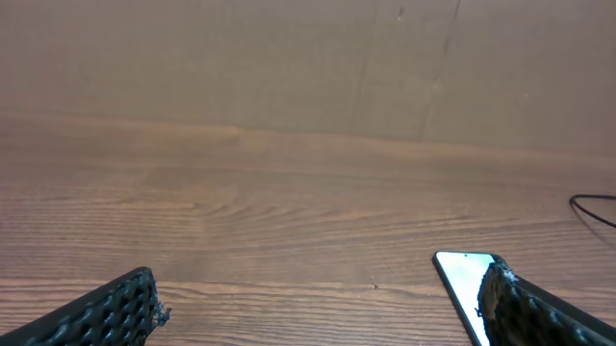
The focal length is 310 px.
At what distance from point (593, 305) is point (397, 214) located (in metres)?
0.217

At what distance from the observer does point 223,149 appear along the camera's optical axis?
0.523 m

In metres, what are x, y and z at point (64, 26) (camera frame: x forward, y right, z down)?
(0.498, -0.392, -0.237)

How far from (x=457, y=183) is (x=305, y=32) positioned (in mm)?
357

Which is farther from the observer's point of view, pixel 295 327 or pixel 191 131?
pixel 191 131

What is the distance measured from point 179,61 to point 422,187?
45.7cm

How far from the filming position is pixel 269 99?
580 mm

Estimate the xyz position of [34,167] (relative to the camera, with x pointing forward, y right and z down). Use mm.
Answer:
(423, -376, -8)

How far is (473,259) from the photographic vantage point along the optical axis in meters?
0.348

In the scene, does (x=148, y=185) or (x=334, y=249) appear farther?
(x=148, y=185)

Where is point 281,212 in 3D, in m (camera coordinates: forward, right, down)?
(0.397, -0.034, 0.050)

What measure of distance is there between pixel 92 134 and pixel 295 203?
0.375m

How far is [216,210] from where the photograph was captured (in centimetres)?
38.7

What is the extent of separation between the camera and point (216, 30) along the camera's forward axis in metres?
0.517

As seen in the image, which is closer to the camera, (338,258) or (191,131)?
(338,258)

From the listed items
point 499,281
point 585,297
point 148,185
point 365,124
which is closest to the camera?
point 499,281

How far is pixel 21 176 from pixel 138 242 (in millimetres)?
219

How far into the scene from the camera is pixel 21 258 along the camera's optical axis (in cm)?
29.7

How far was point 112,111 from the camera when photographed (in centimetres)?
56.9

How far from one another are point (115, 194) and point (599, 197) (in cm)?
74.3

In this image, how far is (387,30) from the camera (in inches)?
21.08

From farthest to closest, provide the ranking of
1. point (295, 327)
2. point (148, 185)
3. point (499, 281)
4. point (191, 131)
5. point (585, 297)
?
1. point (191, 131)
2. point (148, 185)
3. point (585, 297)
4. point (295, 327)
5. point (499, 281)

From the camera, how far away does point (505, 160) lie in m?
0.610
